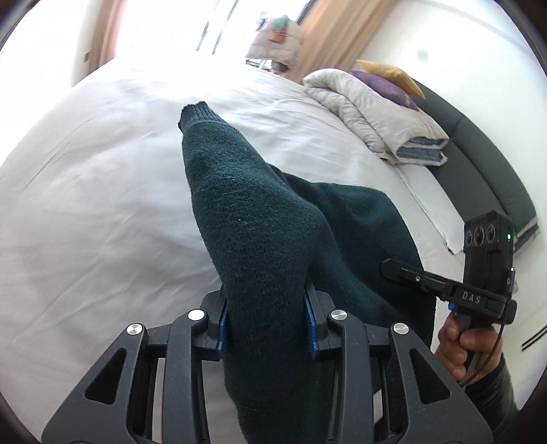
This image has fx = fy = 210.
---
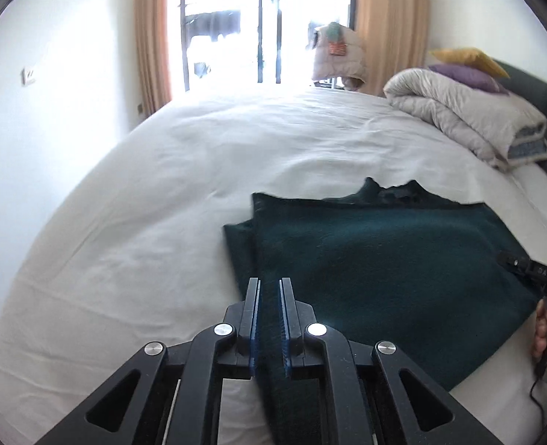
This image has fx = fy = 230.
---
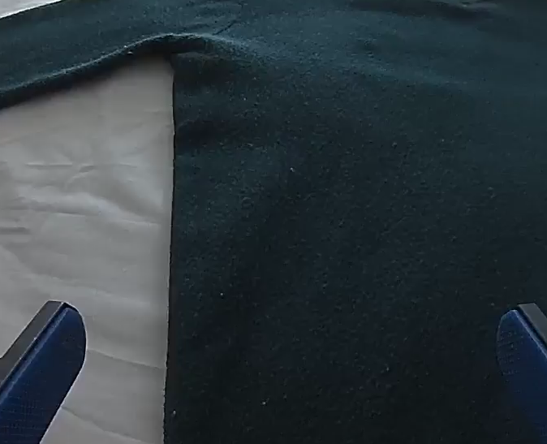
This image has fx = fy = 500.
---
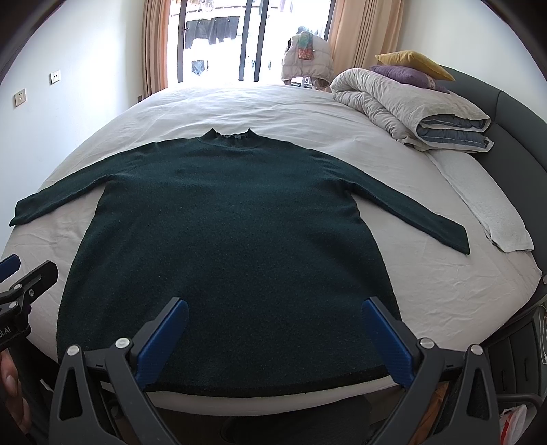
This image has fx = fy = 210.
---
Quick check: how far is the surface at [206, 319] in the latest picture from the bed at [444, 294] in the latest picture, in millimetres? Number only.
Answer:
363
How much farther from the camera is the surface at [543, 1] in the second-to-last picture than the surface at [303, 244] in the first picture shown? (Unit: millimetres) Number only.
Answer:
442
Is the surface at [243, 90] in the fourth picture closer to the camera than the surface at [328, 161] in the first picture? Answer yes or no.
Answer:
no
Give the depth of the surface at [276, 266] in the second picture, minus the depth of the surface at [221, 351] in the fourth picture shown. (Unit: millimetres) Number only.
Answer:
59
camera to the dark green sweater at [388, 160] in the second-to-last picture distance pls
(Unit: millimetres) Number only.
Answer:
345
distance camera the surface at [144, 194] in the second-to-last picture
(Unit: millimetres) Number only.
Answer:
320
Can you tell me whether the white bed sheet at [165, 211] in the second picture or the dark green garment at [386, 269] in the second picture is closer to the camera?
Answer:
dark green garment
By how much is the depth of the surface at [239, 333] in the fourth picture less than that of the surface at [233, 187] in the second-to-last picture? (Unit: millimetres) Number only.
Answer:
135
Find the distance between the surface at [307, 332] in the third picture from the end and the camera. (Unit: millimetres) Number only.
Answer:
72
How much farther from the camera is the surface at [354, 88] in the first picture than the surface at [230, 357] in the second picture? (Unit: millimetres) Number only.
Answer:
892
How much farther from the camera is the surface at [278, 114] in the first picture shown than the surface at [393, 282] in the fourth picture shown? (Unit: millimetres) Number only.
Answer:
463
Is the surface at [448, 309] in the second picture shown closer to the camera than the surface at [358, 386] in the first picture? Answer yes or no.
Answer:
no
